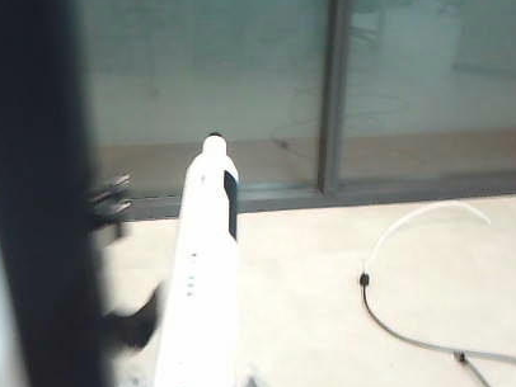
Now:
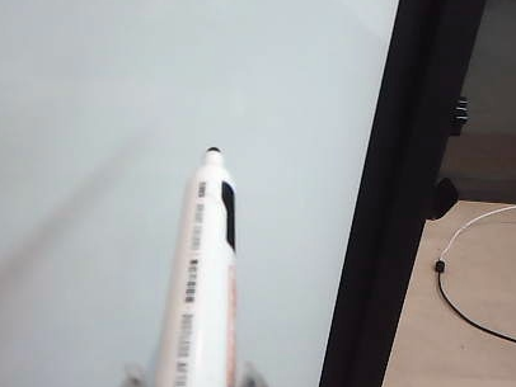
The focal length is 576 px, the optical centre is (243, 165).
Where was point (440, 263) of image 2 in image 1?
[364, 275]
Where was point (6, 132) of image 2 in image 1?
out of view
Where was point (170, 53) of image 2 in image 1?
out of view
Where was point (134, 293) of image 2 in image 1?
out of view
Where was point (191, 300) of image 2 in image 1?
moved
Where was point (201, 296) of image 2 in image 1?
moved
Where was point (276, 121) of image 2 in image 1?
out of view
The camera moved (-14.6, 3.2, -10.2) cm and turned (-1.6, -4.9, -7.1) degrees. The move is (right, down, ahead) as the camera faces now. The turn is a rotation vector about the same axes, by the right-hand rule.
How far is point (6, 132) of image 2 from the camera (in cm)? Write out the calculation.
Same point in image 1: out of view, so can't triangulate
Estimated depth ~ 31.3 cm
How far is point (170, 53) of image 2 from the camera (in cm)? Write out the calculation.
Same point in image 1: out of view, so can't triangulate
Estimated depth ~ 29.5 cm
